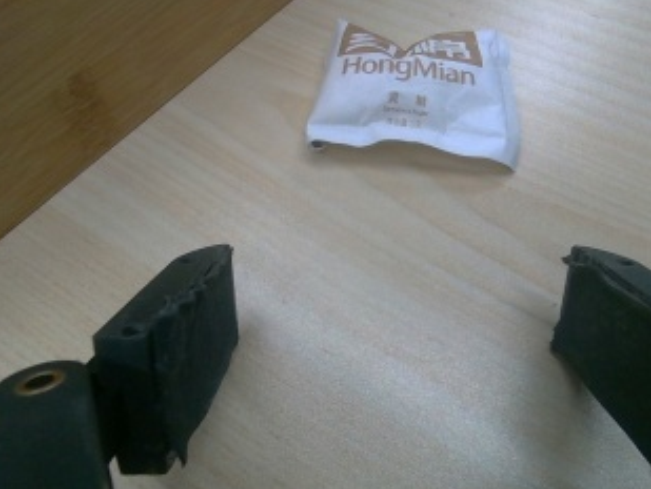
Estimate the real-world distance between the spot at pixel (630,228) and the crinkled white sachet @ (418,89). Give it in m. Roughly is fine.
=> approximately 0.07 meters
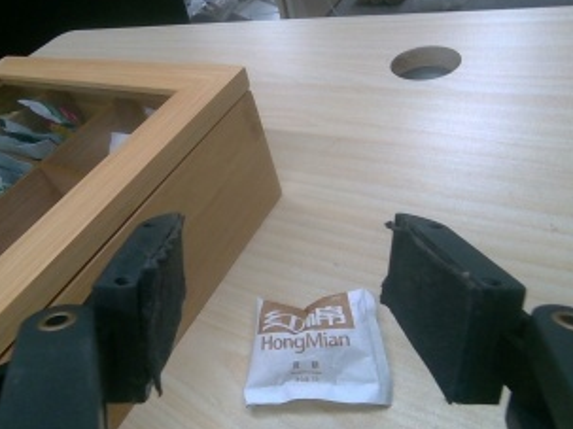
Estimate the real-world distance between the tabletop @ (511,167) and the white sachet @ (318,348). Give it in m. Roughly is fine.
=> approximately 0.15 meters
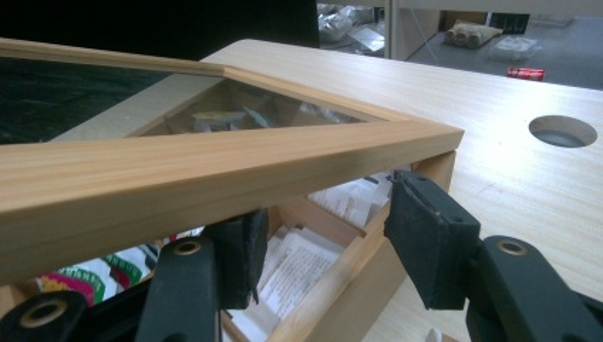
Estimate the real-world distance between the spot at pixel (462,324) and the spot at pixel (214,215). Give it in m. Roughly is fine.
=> approximately 0.18 meters
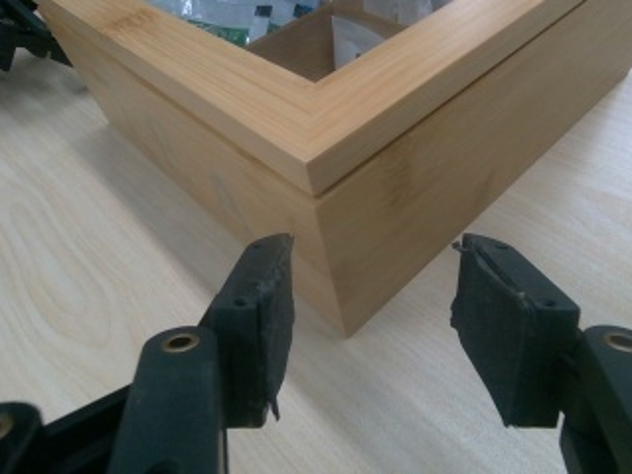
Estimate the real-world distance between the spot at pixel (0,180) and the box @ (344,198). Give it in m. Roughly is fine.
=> approximately 0.25 meters
